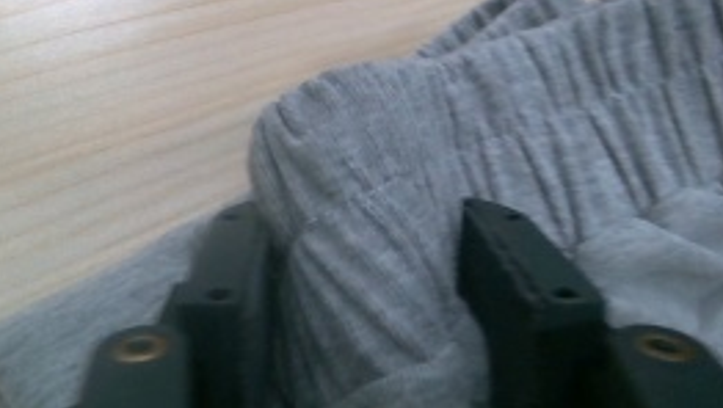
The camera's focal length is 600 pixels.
<question>Depth of pixel [235, 180] from the viewer, in centimetres? A rough figure will do.</question>
<answer>16cm.</answer>
<question>Give the depth of pixel [51, 15] relative to the camera. I need it in centimetres. A rough figure will do.</question>
<answer>16cm.</answer>
<question>From the camera, how far is pixel [616, 114], in centimetres? A rough figure will do.</question>
<answer>14cm.</answer>
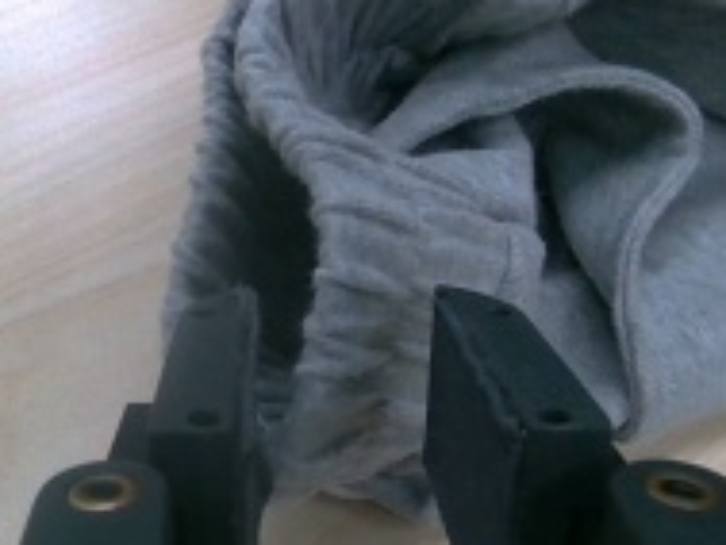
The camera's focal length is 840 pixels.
<question>Depth of the grey garment at [639, 174] from the viewer, in centimetres? A rough figure will do.</question>
<answer>17cm.</answer>
<question>Give the depth of pixel [270, 51] relative to the camera. I need it in centimetres. A rough figure will do.</question>
<answer>12cm.</answer>
<question>From the camera, how far is pixel [63, 82], in centimetres? A rough figure will do.</question>
<answer>21cm.</answer>
